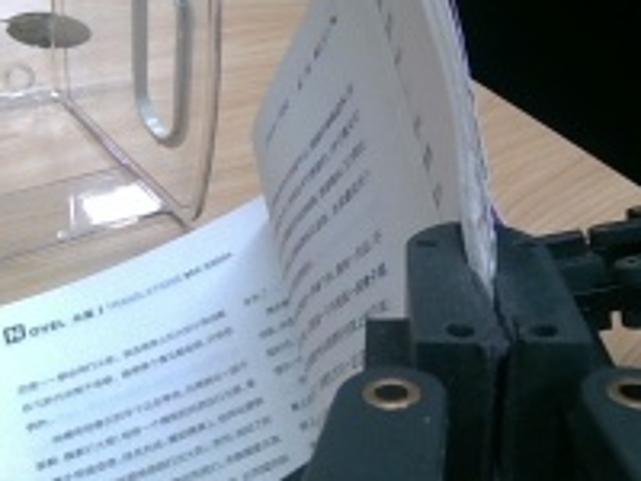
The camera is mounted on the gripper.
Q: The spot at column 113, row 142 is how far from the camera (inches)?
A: 14.2 in.
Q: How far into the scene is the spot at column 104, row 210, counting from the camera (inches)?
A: 12.8 in.
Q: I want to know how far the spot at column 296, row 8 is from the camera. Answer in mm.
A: 558 mm.
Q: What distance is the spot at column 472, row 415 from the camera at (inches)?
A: 3.0 in.
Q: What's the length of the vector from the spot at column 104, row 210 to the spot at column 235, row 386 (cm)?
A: 12.3 cm.
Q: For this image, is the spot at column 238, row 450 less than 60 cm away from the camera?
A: Yep.
